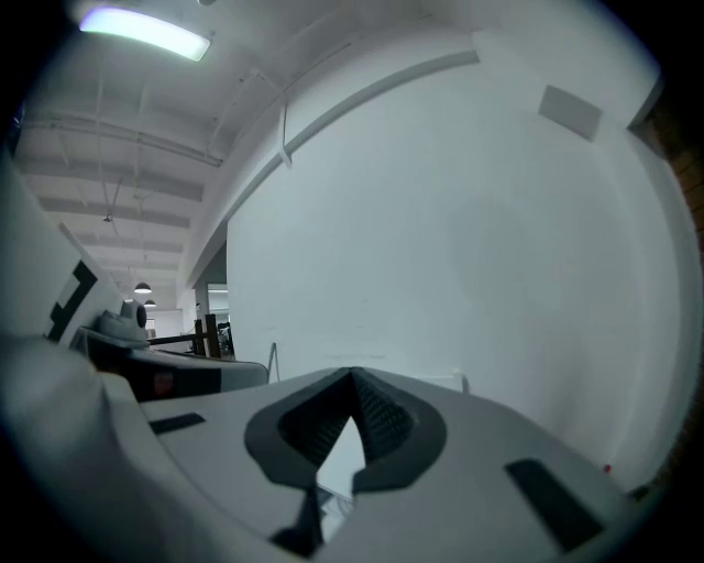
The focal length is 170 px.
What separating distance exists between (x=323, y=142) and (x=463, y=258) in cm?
89.3

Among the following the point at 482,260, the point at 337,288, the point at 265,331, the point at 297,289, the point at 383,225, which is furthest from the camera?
the point at 265,331

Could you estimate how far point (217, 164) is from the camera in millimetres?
1660

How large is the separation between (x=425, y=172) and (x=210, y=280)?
558.9 cm

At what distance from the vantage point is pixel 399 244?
522 millimetres

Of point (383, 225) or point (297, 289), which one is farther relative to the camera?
point (297, 289)

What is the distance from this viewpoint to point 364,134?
0.602 m

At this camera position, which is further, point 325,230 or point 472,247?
point 325,230

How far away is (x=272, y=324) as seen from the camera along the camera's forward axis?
2.920 feet

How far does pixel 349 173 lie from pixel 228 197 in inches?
57.33

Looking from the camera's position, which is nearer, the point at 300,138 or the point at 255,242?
the point at 300,138

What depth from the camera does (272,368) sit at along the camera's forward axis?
0.899m

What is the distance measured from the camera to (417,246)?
1.612 ft

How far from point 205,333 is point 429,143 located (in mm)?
3043

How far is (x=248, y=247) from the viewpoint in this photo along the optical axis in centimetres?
109.2

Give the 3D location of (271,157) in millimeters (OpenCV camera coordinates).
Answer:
(-563, -855, 907)

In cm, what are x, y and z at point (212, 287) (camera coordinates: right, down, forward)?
(-430.5, 13.5, 419.7)

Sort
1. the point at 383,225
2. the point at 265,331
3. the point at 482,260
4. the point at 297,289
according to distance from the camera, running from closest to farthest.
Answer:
the point at 482,260
the point at 383,225
the point at 297,289
the point at 265,331

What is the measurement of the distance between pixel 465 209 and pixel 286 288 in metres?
0.826

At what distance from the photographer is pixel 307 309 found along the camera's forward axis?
73.5 centimetres

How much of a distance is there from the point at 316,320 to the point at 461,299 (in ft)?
1.831

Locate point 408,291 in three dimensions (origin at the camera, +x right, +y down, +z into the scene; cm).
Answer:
(17.1, 2.8, 50.3)

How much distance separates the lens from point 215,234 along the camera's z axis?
5.073ft
